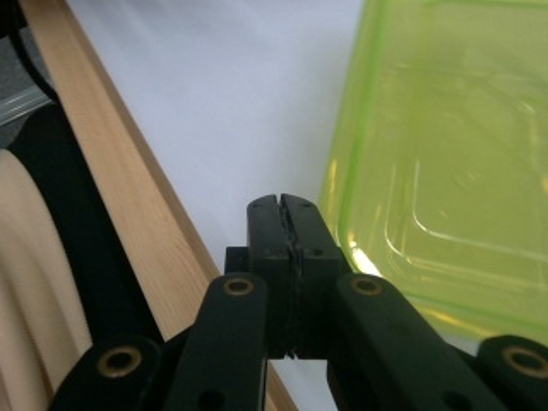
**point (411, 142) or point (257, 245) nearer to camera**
point (257, 245)

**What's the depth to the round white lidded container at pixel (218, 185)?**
not in this picture

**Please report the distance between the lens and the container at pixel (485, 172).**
172mm

